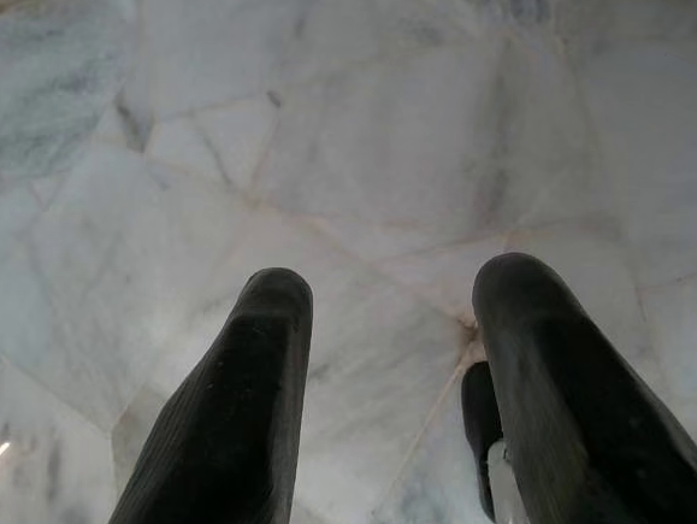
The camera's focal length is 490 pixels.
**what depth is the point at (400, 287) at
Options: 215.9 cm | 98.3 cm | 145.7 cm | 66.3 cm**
66.3 cm

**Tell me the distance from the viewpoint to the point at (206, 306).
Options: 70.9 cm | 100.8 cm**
70.9 cm

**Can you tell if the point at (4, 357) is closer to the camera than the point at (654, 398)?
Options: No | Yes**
No

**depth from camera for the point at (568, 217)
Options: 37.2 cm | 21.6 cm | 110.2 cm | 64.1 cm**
64.1 cm

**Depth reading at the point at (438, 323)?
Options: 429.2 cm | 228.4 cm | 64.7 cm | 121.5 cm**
64.7 cm

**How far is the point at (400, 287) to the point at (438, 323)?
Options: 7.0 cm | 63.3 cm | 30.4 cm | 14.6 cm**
7.0 cm

